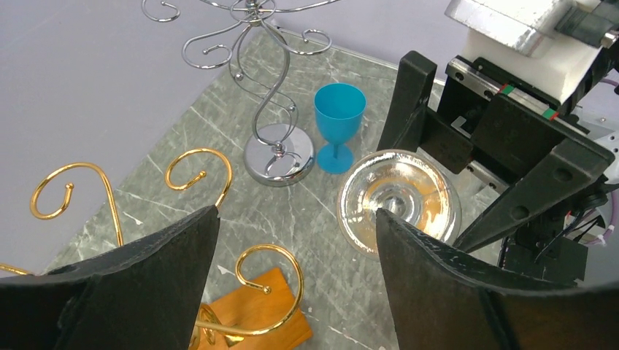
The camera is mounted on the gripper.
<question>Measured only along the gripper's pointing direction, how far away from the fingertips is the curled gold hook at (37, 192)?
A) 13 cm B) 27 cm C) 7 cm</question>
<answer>C)</answer>
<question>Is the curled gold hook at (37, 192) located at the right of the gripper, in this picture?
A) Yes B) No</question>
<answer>B)</answer>
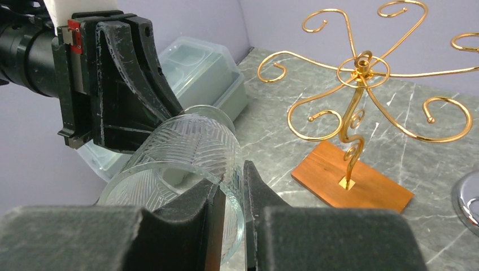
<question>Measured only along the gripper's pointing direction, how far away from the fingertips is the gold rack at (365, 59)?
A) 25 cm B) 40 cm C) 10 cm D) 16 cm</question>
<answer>D)</answer>
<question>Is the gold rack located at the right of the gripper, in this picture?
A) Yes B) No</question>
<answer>A)</answer>
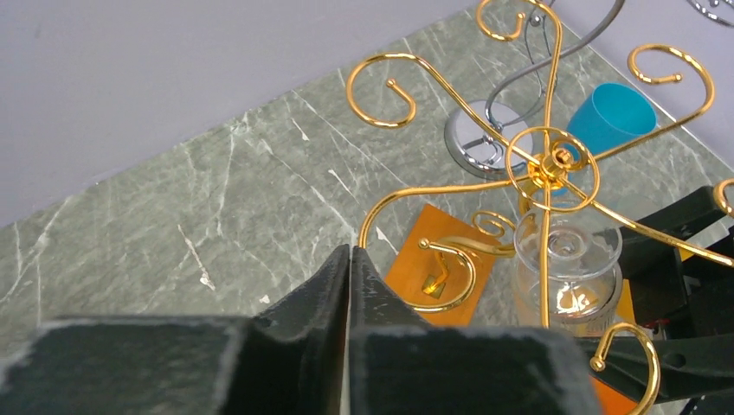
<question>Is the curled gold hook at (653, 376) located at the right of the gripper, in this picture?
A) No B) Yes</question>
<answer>B)</answer>
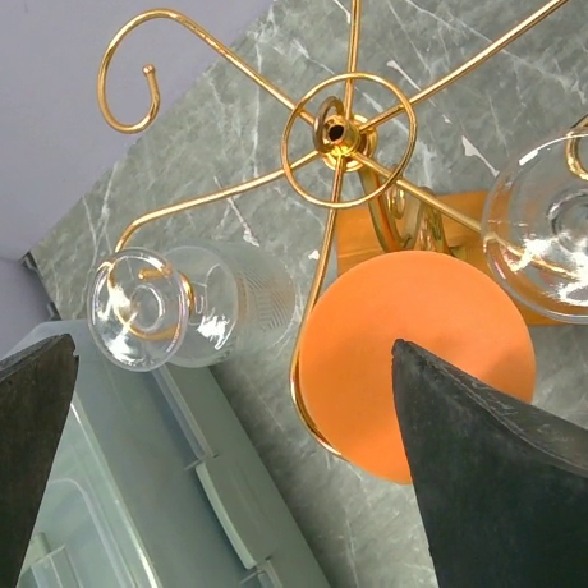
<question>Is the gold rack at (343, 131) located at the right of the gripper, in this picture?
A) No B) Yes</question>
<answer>B)</answer>
